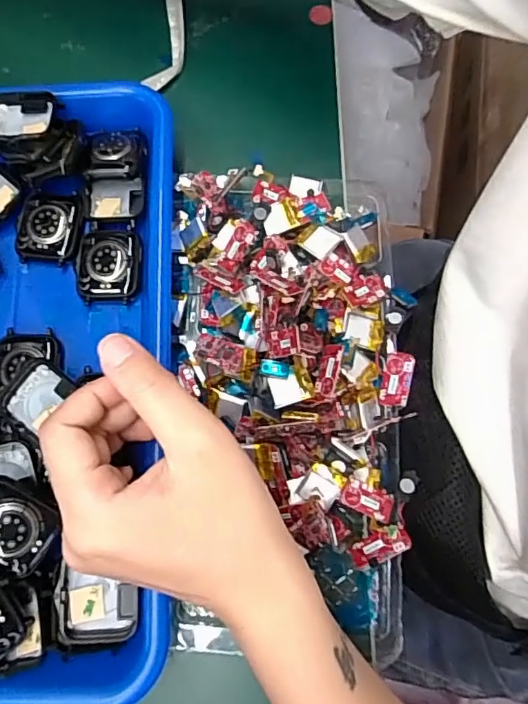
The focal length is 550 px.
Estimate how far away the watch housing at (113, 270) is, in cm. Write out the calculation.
Endpoints: (108, 229), (108, 302)
Physical size ≈ 4.1 cm
Size in pixels = 302 − 229 = 73 px
Distance = focal length × physical size / size in pixels = 550 × 4.1 / 73 = 30.9 cm
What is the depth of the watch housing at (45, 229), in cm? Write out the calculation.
Endpoints: (47, 194), (47, 262)
Physical size ≈ 3.9 cm
Size in pixels = 262 − 194 = 68 px
Distance = focal length × physical size / size in pixels = 550 × 3.9 / 68 = 31.5 cm
